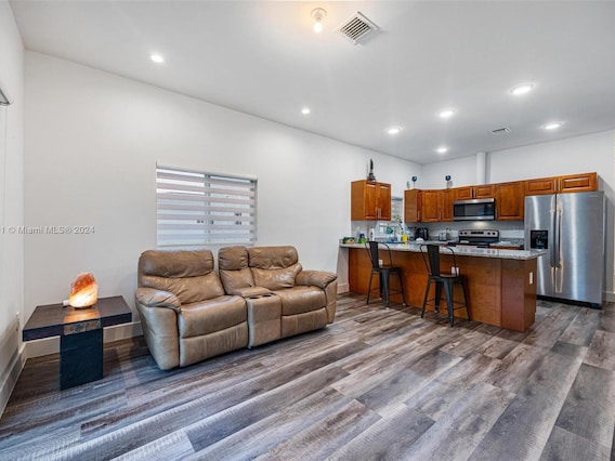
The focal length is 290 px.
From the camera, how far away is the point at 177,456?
1559mm

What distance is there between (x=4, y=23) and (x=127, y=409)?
2.88 m

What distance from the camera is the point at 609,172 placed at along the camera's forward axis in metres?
4.76

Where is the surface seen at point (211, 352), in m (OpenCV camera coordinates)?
(-0.89, 1.13, 2.64)

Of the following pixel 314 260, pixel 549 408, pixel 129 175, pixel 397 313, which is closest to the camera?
pixel 549 408

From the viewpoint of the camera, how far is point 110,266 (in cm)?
306

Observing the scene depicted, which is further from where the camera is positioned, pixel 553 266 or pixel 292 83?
pixel 553 266

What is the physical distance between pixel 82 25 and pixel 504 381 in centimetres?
453

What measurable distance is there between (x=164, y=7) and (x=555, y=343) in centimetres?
484

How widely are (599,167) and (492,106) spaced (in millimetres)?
2629

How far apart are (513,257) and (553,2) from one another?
2367mm

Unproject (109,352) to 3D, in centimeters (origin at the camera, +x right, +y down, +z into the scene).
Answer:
(-197, 121, 282)

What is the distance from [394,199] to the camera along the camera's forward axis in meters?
6.76

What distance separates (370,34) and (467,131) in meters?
3.27

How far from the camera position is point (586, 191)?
473 cm

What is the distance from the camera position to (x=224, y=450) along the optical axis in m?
1.60

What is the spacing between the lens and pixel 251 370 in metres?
2.51

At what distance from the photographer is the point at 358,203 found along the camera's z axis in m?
5.47

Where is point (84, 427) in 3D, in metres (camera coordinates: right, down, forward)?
(-1.39, 1.24, 1.77)

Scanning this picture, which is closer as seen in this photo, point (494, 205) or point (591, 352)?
point (591, 352)

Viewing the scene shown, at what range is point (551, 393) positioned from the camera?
2189mm

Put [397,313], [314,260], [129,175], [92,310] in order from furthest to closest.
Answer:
[314,260], [397,313], [129,175], [92,310]
